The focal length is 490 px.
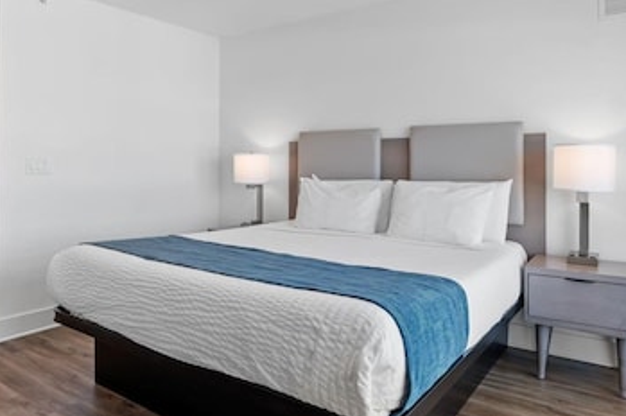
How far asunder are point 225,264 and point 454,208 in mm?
1518

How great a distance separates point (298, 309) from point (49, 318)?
112 inches

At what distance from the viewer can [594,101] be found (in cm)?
302

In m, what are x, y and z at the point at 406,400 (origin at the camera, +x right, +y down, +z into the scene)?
(0.30, 0.62, 1.65)

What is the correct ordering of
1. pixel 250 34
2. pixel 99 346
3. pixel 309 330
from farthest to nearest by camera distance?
pixel 250 34 → pixel 99 346 → pixel 309 330

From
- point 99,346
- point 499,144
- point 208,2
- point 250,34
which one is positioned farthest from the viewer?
point 250,34

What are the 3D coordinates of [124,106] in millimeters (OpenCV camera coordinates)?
(-1625, -891, 4144)

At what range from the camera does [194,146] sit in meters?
4.89

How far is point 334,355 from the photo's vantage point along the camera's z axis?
1591 millimetres

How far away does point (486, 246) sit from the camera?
2972 mm

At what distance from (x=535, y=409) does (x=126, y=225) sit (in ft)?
11.0

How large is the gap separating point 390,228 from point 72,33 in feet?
9.36

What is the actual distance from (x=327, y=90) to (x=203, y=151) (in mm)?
1531

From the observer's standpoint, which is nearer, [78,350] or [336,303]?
[336,303]

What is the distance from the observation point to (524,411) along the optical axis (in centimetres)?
255

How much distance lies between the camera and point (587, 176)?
2723 millimetres

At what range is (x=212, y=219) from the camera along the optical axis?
520 centimetres

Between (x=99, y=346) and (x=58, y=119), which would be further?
(x=58, y=119)

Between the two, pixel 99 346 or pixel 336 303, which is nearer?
pixel 336 303

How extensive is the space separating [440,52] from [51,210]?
316cm

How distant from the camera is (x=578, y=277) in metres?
2.64

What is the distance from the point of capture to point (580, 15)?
3025 mm

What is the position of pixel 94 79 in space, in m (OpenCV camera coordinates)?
(-1.77, -1.05, 3.87)
